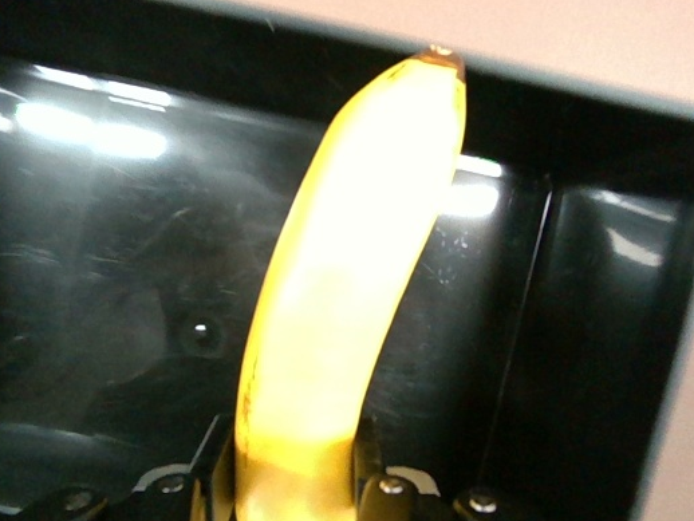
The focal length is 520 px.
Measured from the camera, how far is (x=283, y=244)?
136 mm

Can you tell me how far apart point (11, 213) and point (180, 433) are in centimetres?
13.2

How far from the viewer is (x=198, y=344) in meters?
0.248

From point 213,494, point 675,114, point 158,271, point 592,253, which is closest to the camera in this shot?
point 213,494

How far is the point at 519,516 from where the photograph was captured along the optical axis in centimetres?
10.7

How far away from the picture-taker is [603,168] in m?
0.214

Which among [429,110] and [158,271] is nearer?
[429,110]

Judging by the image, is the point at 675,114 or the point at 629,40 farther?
the point at 629,40

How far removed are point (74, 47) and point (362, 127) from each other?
0.142 m

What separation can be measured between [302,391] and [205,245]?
0.129 meters

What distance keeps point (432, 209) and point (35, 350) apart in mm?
213

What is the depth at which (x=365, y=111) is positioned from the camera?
0.426 ft

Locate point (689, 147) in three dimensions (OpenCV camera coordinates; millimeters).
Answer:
(110, -36, 171)

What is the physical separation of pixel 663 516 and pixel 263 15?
11.85 inches

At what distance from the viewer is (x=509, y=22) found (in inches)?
9.56

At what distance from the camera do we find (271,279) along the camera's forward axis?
0.135 m

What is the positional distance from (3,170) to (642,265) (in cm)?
27.5

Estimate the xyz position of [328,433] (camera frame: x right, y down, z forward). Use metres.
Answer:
(-0.005, 0.046, 0.137)

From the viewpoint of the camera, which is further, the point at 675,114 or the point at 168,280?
the point at 168,280

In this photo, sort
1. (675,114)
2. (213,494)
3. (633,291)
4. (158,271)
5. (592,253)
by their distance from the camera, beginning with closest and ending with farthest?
(213,494) → (675,114) → (633,291) → (592,253) → (158,271)

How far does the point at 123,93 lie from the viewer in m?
0.234

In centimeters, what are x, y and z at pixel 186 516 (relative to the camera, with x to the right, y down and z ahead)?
(-3.3, 5.2, 10.3)

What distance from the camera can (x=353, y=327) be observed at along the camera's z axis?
0.133m
